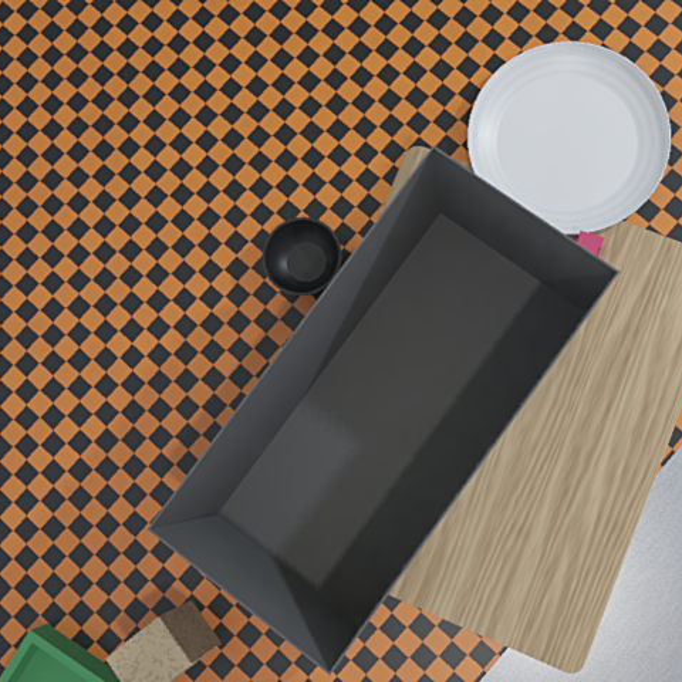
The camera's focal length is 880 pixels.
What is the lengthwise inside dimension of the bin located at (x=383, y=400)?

~39.2 centimetres

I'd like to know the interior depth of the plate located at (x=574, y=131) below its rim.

~1.7 centimetres

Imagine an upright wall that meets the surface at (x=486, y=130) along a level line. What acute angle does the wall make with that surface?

~67°

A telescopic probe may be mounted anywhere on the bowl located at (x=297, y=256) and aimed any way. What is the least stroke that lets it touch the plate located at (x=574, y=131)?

~15.8 centimetres

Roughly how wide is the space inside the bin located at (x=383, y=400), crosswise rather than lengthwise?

~18.5 centimetres

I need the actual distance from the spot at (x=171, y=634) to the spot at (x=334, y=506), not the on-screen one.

~19.8 centimetres

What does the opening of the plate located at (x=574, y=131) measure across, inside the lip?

~20.7 centimetres

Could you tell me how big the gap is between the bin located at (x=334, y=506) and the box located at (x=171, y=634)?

~8.2 centimetres

